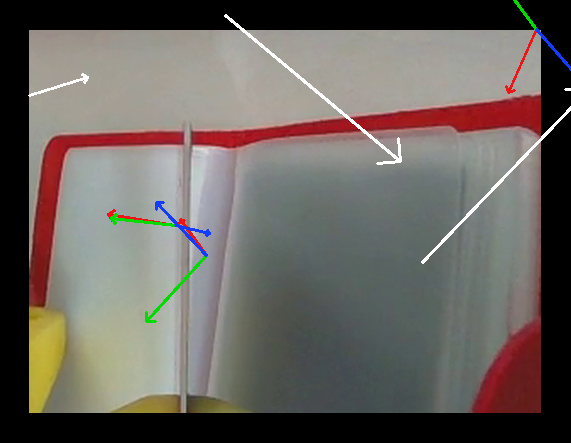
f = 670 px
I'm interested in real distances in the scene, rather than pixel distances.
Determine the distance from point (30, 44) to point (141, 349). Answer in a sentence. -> The actual distance between point (30, 44) and point (141, 349) is close to 0.160 m.
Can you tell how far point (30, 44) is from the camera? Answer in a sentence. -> The camera sees point (30, 44) at a depth of 0.267 m.
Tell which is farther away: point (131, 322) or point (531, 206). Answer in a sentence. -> Of point (131, 322) and point (531, 206), the one farther from the camera is point (131, 322).
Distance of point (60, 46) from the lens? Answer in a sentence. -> The camera's distance to point (60, 46) comes out to 0.248 m.
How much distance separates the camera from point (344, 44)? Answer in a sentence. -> Along the camera's viewing axis, point (344, 44) is 0.153 m out.
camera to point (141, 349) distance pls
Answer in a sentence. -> From the viewpoint of this photo, point (141, 349) is 0.174 m away.
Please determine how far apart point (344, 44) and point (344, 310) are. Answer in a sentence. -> Between point (344, 44) and point (344, 310), the distance is 0.060 m.
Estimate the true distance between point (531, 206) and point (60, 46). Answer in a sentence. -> The real-world distance between point (531, 206) and point (60, 46) is approximately 0.194 m.
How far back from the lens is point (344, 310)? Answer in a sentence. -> Along the camera's viewing axis, point (344, 310) is 0.138 m out.
